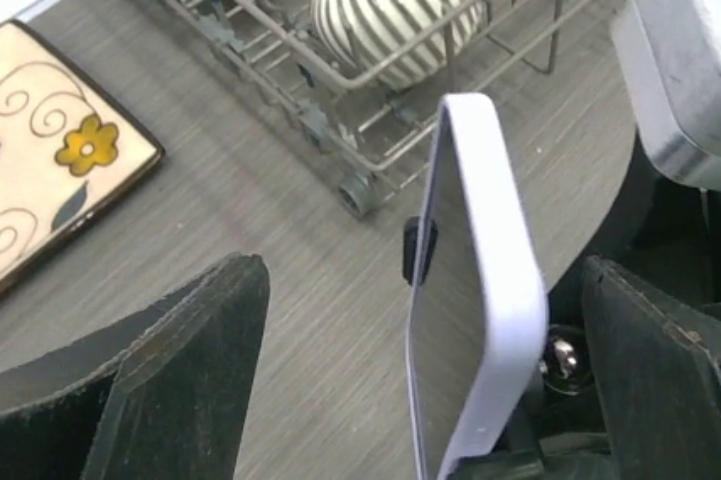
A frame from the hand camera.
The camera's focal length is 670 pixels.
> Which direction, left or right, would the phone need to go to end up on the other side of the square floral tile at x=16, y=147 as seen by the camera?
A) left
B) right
A
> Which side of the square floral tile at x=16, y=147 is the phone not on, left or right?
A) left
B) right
A
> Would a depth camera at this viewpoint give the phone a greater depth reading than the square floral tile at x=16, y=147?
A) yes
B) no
B
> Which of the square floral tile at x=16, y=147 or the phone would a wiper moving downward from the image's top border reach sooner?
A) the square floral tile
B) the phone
A
